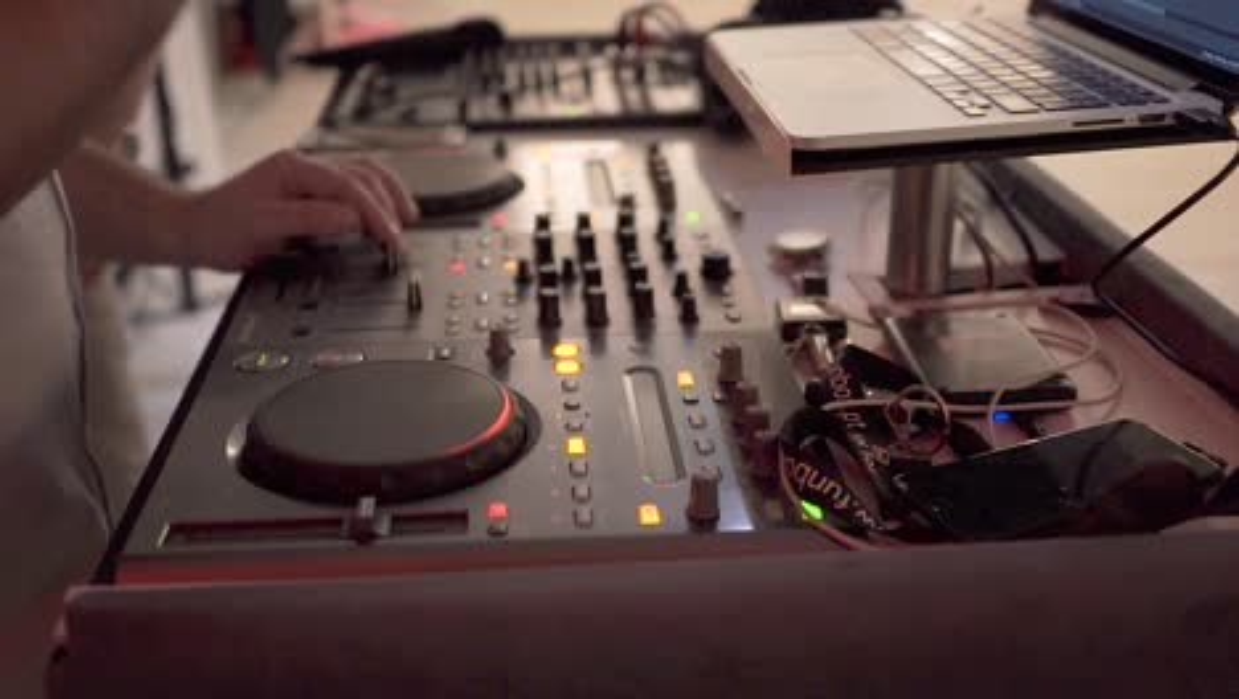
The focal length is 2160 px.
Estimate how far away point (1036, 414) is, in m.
1.035
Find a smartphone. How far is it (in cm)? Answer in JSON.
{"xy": [1065, 485], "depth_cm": 91.2}
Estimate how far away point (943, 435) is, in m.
1.000
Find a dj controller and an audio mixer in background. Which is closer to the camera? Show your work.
Dj controller: at (480, 387), depth ≈ 99.5 cm
Audio mixer in background: at (528, 88), depth ≈ 156.4 cm
Compare the depths: 99.5 < 156.4
Answer: dj controller
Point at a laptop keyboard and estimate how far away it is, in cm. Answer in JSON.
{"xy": [1002, 70], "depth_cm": 110.3}
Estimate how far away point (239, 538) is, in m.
0.925
